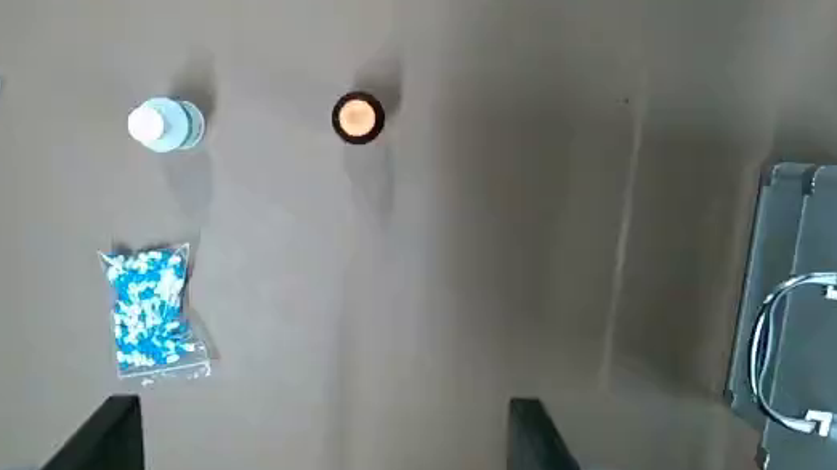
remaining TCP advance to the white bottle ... 36.3 cm
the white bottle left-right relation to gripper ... left
